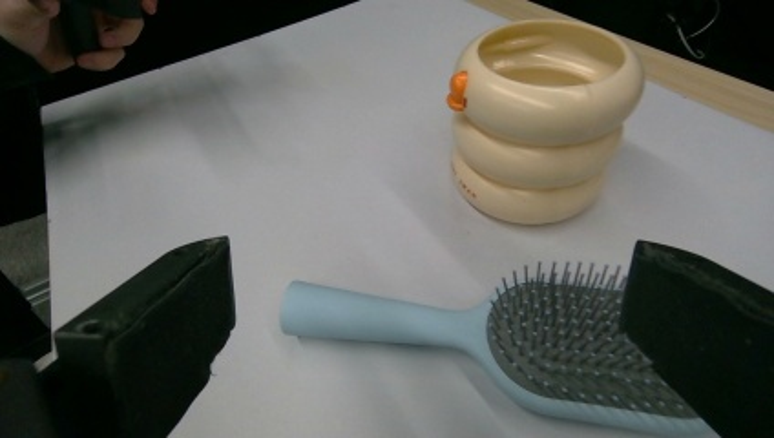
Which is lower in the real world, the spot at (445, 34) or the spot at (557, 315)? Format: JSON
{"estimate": "spot at (445, 34)"}
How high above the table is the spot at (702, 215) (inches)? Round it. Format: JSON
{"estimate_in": 0}
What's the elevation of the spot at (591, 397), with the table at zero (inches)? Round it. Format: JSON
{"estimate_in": 1}
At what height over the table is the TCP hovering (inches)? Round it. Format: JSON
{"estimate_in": 5}
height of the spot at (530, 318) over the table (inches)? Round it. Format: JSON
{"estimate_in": 1}
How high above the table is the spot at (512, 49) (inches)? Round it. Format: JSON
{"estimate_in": 3}
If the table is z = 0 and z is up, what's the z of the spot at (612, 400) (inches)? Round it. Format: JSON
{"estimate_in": 1}
